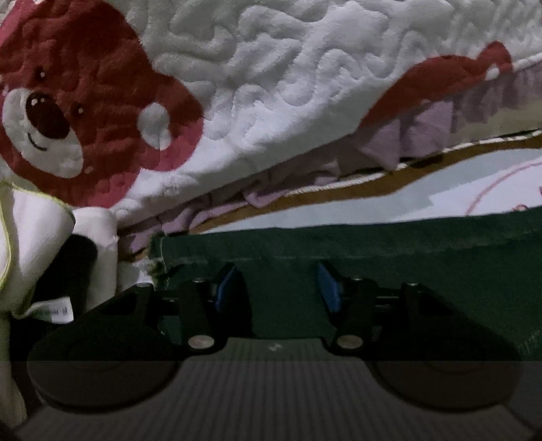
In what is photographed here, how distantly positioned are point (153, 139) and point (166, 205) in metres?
0.054

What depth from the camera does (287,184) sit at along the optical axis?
18.8 centimetres

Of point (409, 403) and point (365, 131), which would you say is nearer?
point (409, 403)

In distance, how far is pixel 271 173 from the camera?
0.180m

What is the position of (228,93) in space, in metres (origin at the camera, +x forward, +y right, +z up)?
(0.141, -0.027, 0.072)

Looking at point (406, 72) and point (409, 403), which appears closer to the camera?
point (409, 403)

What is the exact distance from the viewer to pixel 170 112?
145mm

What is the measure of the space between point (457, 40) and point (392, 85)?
6.5 centimetres

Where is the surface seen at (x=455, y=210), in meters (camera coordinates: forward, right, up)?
(0.182, 0.158, 0.002)

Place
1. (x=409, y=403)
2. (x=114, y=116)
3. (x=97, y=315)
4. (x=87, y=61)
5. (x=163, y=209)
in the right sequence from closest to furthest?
1. (x=409, y=403)
2. (x=97, y=315)
3. (x=87, y=61)
4. (x=114, y=116)
5. (x=163, y=209)

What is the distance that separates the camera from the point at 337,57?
0.127 m

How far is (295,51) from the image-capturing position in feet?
0.409

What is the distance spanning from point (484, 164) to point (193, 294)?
0.829 ft

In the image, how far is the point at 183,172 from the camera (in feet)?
0.572

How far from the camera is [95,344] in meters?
0.051

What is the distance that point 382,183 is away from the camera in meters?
0.190

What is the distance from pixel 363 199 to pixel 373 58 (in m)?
0.110

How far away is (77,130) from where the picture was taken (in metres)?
0.139

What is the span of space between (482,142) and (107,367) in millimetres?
271

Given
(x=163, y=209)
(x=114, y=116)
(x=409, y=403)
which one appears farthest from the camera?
(x=163, y=209)

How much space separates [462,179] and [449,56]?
0.116 meters

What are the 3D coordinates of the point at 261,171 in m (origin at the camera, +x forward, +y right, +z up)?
(0.179, -0.009, 0.029)

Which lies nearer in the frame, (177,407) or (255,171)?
(177,407)
